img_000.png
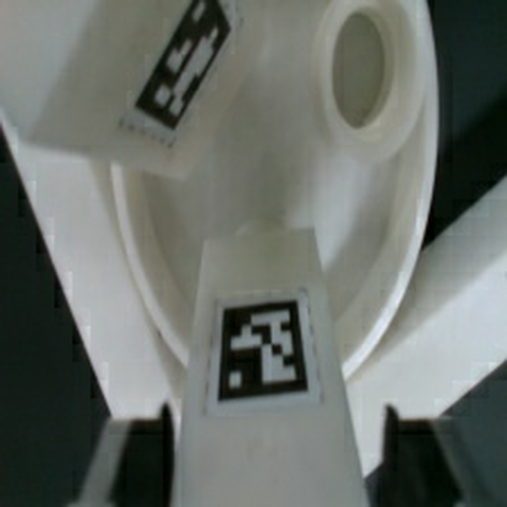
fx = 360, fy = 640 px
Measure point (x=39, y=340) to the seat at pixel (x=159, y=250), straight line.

6.5 cm

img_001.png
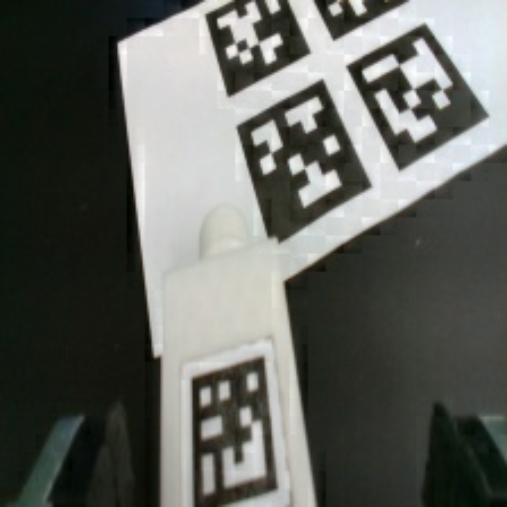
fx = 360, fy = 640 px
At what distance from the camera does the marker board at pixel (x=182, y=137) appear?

18.1 cm

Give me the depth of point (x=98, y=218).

16.6 cm

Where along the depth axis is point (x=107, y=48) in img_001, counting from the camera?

21.6 cm

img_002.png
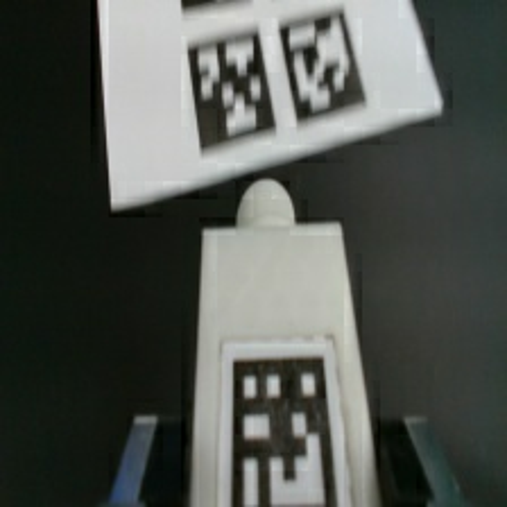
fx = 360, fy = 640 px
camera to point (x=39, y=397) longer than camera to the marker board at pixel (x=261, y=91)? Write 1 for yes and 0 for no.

0

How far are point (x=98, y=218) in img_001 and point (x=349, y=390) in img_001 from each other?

11.9 cm

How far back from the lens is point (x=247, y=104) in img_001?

18.5 cm

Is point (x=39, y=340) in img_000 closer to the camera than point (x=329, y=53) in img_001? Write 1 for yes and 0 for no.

1

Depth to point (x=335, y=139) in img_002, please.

22.4 cm

